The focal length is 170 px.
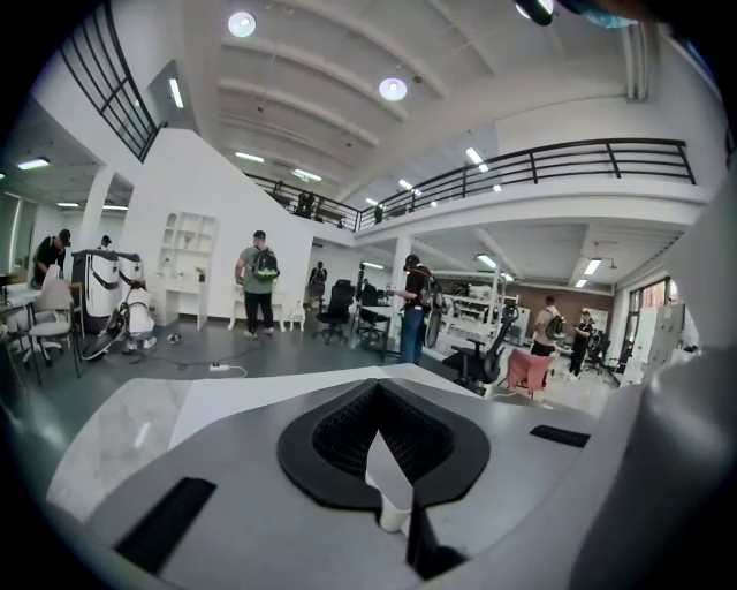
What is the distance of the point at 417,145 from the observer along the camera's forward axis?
11.539 ft

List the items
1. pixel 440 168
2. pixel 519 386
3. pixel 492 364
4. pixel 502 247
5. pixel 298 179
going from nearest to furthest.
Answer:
pixel 492 364
pixel 519 386
pixel 502 247
pixel 440 168
pixel 298 179

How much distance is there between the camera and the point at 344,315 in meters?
3.041

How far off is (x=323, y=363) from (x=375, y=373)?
1644 mm

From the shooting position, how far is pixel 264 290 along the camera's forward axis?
7.842 ft

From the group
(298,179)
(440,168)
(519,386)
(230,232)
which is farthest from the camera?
(298,179)

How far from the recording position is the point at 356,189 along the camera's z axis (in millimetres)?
5689

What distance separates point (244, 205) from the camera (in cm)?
248.2

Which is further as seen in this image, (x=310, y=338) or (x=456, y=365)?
(x=310, y=338)

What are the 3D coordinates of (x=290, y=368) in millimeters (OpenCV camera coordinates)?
(-956, 848, 1821)

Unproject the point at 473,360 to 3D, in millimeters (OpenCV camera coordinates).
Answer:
(979, 637, 1510)

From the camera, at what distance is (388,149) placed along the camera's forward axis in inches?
168.84

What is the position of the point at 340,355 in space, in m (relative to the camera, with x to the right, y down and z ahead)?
(-0.478, 0.875, 2.413)

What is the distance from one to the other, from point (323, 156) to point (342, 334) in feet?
20.421

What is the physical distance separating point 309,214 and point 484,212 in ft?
14.387

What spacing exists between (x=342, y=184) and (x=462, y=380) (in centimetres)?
758.8

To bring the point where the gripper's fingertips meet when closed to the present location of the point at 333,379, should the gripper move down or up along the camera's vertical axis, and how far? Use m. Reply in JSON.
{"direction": "down", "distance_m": 0.247}

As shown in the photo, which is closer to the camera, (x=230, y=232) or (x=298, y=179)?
(x=230, y=232)

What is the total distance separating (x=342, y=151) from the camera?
16.250 feet

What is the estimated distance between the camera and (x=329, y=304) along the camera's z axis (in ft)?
10.212

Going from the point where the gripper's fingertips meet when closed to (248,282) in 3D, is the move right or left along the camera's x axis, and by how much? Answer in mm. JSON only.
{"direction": "left", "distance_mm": 1869}

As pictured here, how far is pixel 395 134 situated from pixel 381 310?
16.941 ft

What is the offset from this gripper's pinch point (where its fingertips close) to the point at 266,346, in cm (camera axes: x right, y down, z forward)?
(-149.2, 66.1, 204.2)

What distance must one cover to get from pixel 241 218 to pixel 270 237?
24.70 inches

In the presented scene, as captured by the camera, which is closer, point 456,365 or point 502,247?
point 456,365

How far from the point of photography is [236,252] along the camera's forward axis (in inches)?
99.49

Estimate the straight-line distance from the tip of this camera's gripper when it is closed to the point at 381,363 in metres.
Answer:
2.470
